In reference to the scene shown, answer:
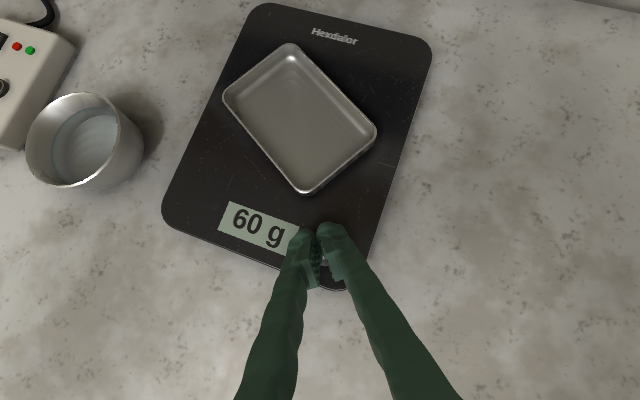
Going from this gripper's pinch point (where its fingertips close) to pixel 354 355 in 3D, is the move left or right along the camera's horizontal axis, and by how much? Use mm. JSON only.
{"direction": "right", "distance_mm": 26}

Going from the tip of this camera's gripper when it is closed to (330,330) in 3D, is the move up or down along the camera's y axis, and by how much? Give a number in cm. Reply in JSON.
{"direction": "down", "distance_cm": 7.0}

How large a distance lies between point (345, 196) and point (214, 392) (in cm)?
17.9

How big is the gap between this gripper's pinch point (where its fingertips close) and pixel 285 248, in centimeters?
3.3

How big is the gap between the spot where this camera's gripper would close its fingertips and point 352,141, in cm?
8.5

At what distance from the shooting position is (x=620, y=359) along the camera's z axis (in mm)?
175

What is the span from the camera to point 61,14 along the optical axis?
0.900 feet

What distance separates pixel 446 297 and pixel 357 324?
0.230 ft

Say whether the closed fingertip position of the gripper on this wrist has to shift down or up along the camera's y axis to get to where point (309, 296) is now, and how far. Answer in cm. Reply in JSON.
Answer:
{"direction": "down", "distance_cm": 4.6}

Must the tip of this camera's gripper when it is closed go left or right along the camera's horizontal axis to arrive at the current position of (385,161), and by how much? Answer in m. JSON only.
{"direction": "right", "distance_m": 0.051}

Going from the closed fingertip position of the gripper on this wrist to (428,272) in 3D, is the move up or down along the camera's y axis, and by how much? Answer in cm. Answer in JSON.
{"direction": "down", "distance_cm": 2.6}

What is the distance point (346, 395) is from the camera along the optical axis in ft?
0.61

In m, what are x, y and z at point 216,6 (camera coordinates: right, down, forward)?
(-0.106, -0.197, 0.259)

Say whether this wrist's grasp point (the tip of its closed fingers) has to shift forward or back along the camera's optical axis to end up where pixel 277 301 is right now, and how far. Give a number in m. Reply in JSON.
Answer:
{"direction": "back", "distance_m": 0.065}

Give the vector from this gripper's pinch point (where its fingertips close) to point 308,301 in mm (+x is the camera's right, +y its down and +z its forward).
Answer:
(-9, 50, 29)

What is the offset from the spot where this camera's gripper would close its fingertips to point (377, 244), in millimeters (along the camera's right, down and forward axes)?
(46, 6, 32)

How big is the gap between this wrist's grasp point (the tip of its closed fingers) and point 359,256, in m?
0.05

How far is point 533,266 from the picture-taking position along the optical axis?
7.51 inches

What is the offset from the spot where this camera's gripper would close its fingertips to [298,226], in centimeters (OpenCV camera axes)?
(-1.6, -1.0, 2.1)

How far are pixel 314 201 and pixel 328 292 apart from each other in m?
0.07
